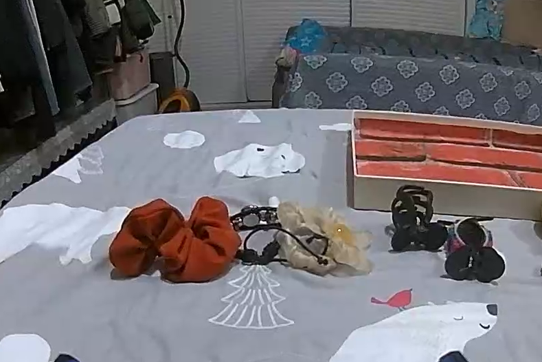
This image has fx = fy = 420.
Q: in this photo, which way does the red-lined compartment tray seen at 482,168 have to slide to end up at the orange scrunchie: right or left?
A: Left.
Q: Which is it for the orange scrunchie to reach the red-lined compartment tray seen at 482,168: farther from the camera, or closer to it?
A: Farther.
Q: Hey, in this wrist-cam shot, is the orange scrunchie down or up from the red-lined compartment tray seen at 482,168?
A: Down.
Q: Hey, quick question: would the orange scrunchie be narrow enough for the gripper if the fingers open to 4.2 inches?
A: Yes.
